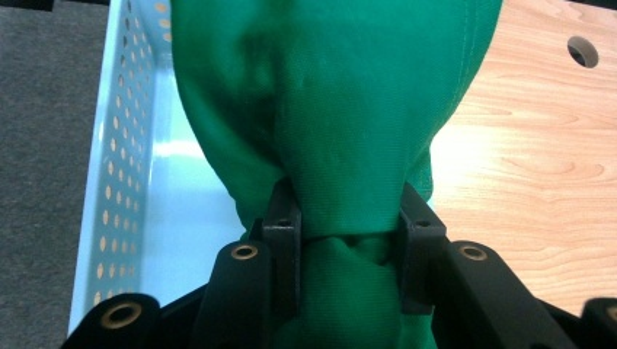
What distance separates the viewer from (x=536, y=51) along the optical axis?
406 millimetres

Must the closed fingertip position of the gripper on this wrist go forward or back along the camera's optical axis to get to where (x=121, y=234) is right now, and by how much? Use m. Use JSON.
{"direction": "forward", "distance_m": 0.091}

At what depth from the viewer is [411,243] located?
2.98 inches

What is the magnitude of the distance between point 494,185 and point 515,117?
0.319 ft

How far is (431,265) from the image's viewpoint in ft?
0.24

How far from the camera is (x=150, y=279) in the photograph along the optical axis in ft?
0.79

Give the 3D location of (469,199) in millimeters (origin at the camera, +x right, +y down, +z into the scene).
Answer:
(164, 25, 322)

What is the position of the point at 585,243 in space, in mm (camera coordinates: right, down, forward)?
(298, 74, 337)

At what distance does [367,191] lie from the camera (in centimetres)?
8.1

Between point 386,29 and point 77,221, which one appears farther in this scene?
point 77,221

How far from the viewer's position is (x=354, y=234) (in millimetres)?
82

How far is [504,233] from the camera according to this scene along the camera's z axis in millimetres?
319

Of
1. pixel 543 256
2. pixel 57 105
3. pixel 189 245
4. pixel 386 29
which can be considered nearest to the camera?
pixel 386 29

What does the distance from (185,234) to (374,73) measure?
222mm

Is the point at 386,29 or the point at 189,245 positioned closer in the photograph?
the point at 386,29

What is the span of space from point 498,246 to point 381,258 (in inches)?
11.45

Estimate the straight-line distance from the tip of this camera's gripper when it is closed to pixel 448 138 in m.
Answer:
0.27

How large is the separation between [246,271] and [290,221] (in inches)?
0.69

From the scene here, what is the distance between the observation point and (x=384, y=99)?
0.265 feet

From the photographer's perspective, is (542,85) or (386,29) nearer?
(386,29)

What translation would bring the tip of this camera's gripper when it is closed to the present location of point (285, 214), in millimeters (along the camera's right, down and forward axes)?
(-15, 3, -33)

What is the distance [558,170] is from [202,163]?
385mm

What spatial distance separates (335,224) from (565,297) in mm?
359

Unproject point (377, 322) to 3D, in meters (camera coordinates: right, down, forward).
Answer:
(0.017, 0.035, 0.075)

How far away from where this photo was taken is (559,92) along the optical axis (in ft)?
1.29

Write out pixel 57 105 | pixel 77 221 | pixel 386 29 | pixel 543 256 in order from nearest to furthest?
1. pixel 386 29
2. pixel 543 256
3. pixel 77 221
4. pixel 57 105

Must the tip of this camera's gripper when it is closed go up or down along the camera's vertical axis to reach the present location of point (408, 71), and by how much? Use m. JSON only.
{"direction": "up", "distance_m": 0.034}
